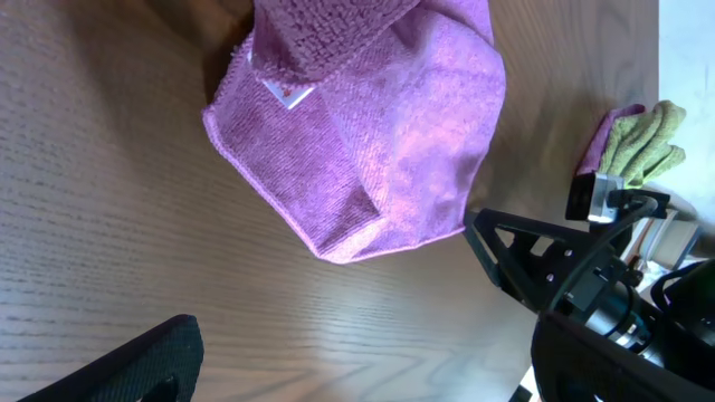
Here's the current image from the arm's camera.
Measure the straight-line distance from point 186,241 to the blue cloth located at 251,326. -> no blue cloth visible
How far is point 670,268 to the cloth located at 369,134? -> 136.1 cm
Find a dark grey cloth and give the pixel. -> not in the image
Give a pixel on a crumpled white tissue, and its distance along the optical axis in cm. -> not found
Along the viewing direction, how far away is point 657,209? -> 30.8 cm
